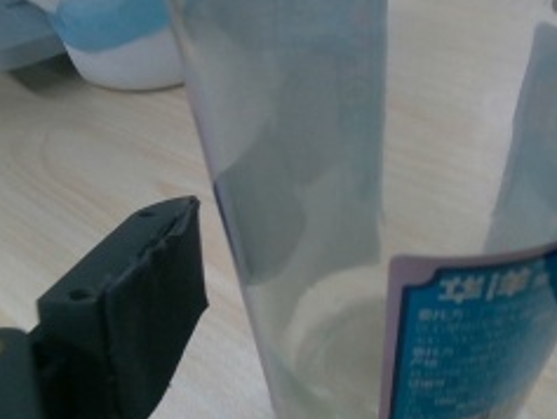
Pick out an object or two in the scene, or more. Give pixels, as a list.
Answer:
- bottle (435, 142)

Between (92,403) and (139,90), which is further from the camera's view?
(139,90)

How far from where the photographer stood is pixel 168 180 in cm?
21.8

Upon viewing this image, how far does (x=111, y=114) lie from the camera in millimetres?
254

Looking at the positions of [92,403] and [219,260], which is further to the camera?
[219,260]

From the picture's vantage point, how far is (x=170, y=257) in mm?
82

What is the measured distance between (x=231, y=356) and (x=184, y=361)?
0.014 metres

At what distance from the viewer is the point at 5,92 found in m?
0.276

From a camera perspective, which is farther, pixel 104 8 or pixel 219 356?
pixel 104 8

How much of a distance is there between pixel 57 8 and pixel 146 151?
0.069m

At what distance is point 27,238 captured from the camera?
8.04 inches

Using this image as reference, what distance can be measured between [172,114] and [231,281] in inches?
4.13

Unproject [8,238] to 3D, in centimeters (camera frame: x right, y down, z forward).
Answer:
(-10.0, 1.1, 20.5)

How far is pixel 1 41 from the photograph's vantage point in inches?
9.69

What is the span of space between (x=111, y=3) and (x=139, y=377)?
18.7cm

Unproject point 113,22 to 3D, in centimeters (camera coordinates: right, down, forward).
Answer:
(-7.0, -8.1, 22.9)

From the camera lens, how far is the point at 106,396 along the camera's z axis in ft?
0.230

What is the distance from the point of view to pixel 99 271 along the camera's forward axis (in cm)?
7.3
